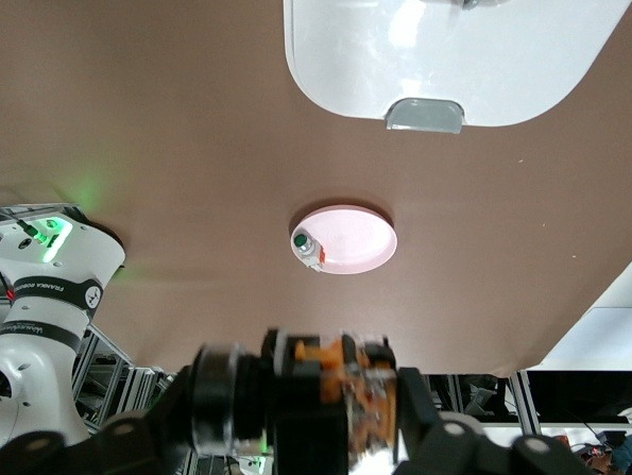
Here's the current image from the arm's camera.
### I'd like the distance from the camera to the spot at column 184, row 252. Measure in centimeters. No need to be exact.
77 centimeters.

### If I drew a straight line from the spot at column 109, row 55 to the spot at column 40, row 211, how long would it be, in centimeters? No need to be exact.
34 centimeters.

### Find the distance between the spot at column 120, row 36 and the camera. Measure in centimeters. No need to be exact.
46 centimeters.

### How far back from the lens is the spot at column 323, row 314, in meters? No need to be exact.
0.94 meters.

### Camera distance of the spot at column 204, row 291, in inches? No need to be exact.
35 inches.

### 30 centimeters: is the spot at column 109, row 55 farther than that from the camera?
Yes.

